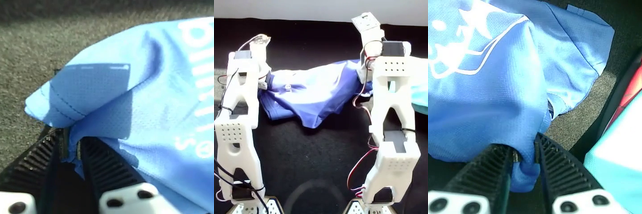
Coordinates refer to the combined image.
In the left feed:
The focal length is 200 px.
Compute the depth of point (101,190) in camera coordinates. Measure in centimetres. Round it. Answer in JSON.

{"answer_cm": 8}

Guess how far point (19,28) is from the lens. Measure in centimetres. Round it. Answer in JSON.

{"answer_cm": 12}

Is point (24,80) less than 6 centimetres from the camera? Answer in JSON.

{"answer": false}

